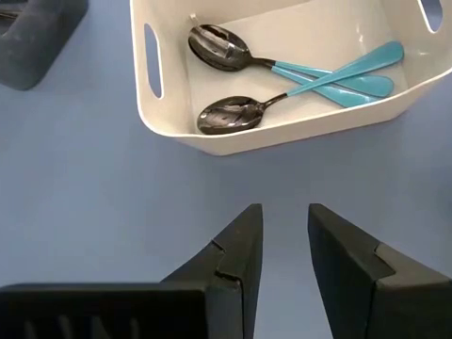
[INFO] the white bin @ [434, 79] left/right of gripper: right
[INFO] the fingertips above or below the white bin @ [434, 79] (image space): below
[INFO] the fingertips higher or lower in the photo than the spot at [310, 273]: higher
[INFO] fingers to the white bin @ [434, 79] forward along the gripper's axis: 7.7 cm
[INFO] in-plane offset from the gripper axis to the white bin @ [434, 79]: right 8.2 cm; up 4.3 cm
